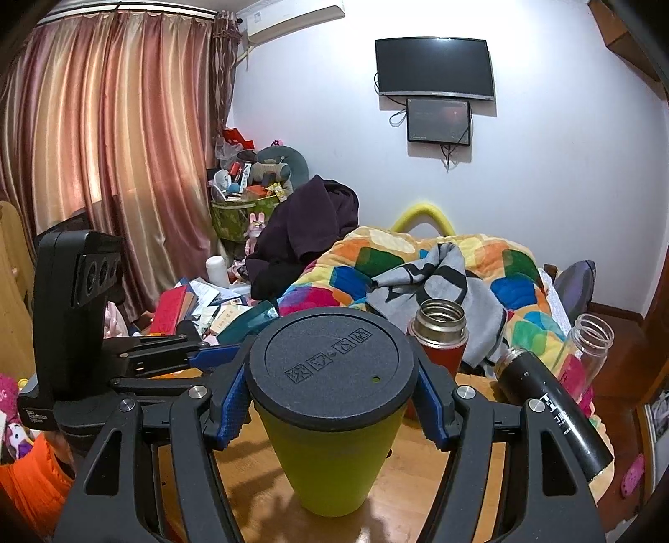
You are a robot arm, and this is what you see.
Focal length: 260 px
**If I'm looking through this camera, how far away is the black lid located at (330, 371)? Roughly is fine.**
Approximately 0.08 m

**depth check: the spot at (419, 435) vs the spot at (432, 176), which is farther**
The spot at (432, 176)

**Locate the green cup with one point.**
(334, 451)

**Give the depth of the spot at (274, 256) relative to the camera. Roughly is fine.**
Approximately 1.05 m

